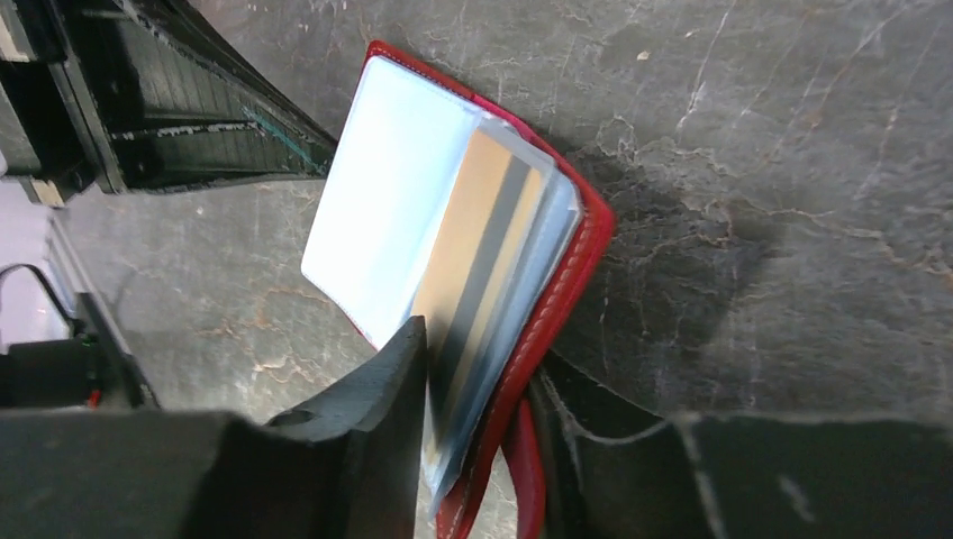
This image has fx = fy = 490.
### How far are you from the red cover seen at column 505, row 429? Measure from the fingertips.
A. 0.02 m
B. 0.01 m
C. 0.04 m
C. 0.04 m

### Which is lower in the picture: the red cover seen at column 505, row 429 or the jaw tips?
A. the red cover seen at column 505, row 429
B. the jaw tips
A. the red cover seen at column 505, row 429

